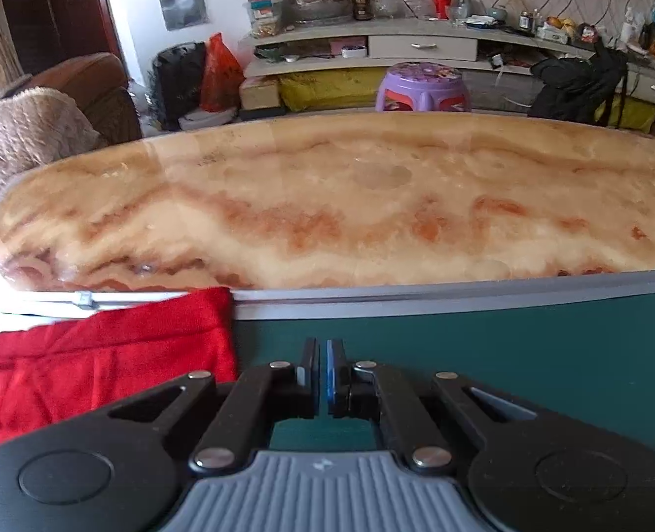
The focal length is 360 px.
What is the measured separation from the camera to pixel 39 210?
0.343 meters

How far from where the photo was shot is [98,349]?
0.181 metres

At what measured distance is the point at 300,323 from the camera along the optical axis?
18.9cm

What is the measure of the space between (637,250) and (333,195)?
0.840 ft

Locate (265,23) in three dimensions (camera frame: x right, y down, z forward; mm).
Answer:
(-266, -1048, 1327)

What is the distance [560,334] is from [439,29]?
157.1 cm

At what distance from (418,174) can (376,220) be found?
0.239ft

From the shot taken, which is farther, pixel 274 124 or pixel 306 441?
pixel 274 124

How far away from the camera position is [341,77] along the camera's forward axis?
4.728ft

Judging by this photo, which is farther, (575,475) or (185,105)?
(185,105)

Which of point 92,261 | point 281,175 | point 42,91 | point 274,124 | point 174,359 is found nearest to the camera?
point 174,359

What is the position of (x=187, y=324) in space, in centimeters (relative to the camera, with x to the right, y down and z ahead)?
(-7.5, 3.1, 18.8)

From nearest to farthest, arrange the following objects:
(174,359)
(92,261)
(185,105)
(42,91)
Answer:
(174,359) → (92,261) → (42,91) → (185,105)

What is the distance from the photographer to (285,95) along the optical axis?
1.509 metres

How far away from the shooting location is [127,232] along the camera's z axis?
282 mm

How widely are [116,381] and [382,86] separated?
1218mm

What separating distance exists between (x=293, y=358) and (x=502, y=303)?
115 millimetres

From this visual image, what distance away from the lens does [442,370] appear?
0.163 m

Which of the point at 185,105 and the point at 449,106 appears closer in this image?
the point at 449,106

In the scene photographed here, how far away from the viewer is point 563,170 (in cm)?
29.4

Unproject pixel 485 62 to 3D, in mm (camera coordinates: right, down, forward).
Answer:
(684, -877, 1311)

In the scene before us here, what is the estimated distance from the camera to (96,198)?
0.333 m
